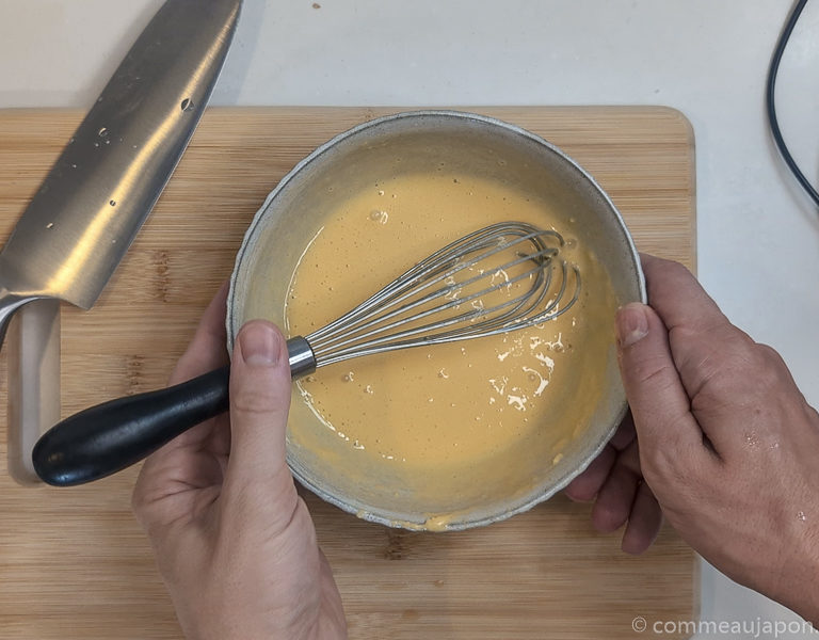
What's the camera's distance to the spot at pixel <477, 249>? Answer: approx. 50.4 centimeters
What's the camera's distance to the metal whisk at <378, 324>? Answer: approx. 49.3 centimeters
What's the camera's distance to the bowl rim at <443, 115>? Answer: approx. 46.0 centimeters
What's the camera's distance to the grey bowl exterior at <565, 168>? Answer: approx. 46.4 centimeters
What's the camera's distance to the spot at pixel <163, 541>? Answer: approx. 45.4 centimeters
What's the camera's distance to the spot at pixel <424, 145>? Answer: approx. 48.6 centimeters
